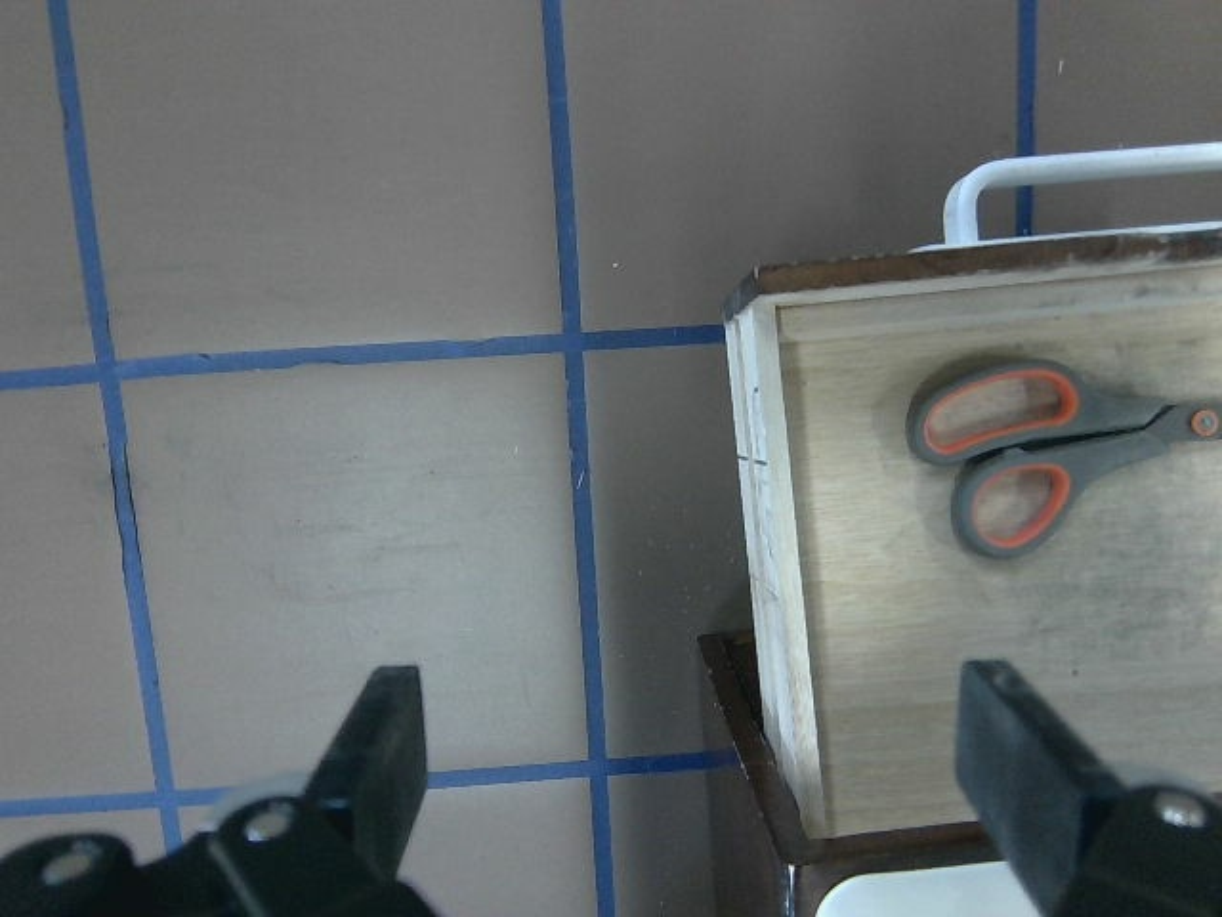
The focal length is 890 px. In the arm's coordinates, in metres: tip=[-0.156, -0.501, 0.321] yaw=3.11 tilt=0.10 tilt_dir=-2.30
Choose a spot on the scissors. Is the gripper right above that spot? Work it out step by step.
Scissors: at (1033, 430)
Going straight down, the gripper lands at: (625, 450)
Gap right in the picture ≈ 0.159 m
Gap up in the picture ≈ 0.019 m
Picture right, in the arm's axes = (cos(yaw), sin(yaw)) = (cos(3.11), sin(3.11)) = (-1.000, 0.032)
Picture up, in the arm's axes = (-sin(yaw), cos(yaw)) = (-0.032, -1.000)
Move = gap right · picture right + gap up · picture up = 0.159 · (-1.000, 0.032) + 0.019 · (-0.032, -1.000) = (-0.160, -0.014) m
New position = tip + move = (-0.156, -0.501) + (-0.160, -0.014) = (-0.316, -0.515) m
Distance to move = √((-0.160)² + (-0.014)²) = 0.161 m
Lined up (within 0.02 m)? 0.161 ≥ 0.02, so no
